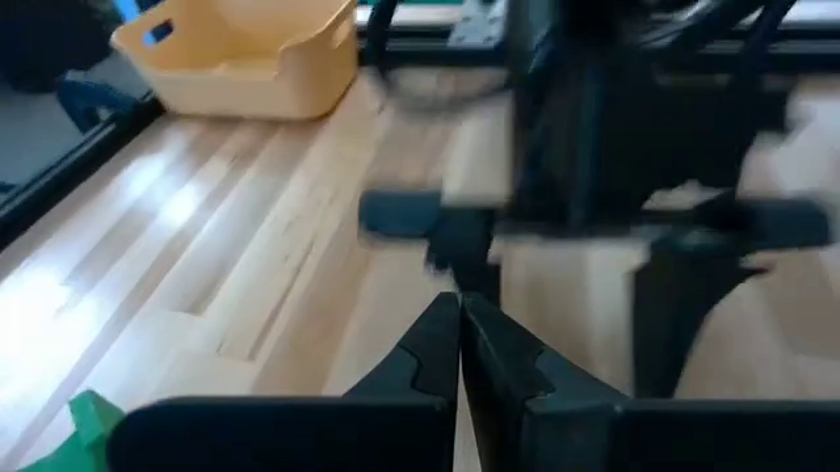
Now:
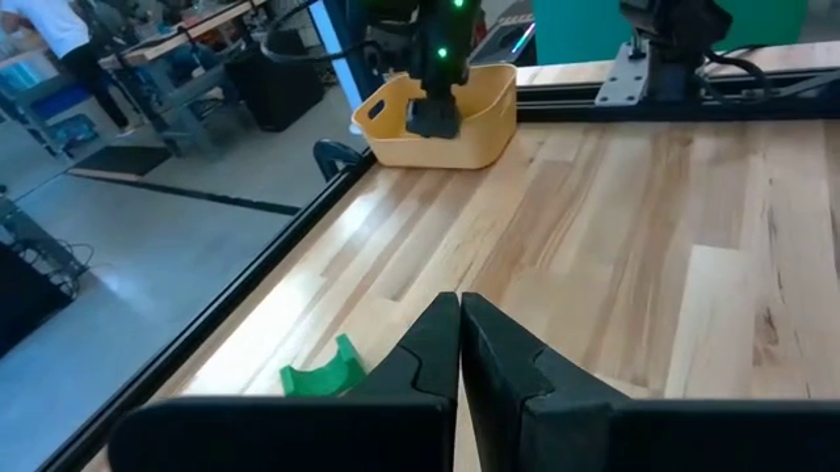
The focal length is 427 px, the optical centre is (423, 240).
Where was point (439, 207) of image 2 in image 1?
[259, 171]
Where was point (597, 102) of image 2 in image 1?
[450, 44]
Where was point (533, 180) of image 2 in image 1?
[384, 135]
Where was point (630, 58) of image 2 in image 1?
[480, 2]
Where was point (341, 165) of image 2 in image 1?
[106, 113]
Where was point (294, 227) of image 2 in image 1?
[15, 206]
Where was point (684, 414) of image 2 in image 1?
on the gripper
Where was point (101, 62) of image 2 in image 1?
out of view
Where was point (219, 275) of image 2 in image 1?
out of view
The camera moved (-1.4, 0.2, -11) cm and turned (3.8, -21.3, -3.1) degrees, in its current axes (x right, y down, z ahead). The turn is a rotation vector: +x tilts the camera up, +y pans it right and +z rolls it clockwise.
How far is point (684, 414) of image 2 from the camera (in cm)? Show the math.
Match in image 1: it moves with the camera, so can't triangulate
Depth by eye ≈ 3.5 cm
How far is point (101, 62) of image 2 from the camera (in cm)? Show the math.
Match in image 1: out of view, so can't triangulate
Depth by eye ≈ 303.2 cm
